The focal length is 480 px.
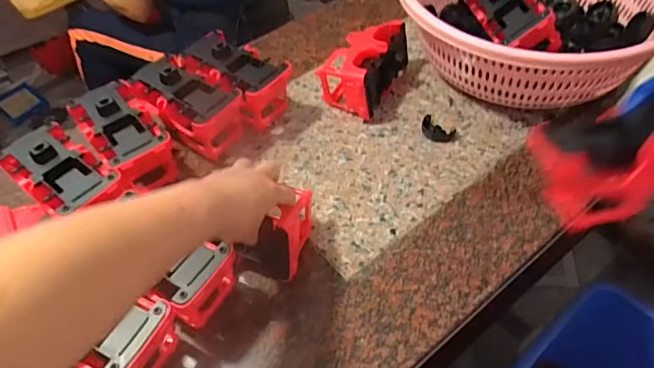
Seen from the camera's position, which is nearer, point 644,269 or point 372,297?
point 372,297

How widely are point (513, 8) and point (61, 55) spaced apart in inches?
76.70

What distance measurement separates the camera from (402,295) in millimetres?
525

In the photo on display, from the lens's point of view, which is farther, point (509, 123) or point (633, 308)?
point (633, 308)

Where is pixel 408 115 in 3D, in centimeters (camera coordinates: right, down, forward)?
(12.0, -10.1, 70.9)

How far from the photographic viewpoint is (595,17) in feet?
2.54

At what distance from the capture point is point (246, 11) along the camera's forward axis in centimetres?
116.8

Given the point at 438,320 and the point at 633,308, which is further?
the point at 633,308

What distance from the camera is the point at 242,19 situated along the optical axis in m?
1.17

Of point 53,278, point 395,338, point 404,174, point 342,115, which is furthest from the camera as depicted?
point 342,115

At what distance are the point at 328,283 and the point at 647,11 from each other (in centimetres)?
61.4

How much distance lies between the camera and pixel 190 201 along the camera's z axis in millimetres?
348

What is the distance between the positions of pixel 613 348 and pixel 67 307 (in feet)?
3.00

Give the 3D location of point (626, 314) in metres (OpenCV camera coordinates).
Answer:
(0.491, 0.213, 0.786)

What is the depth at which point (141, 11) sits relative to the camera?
3.778 feet

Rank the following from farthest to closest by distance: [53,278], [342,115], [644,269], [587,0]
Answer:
[644,269] > [587,0] > [342,115] > [53,278]

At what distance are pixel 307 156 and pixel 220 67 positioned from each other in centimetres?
17.6

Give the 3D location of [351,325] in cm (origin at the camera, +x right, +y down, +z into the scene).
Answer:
(2.5, 14.9, 50.7)

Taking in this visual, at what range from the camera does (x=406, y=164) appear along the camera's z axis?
649 millimetres

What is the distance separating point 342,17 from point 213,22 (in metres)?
0.45

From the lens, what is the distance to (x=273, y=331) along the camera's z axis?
0.51 m

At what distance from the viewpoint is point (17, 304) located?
0.21 meters

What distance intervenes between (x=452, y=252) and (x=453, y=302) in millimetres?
63
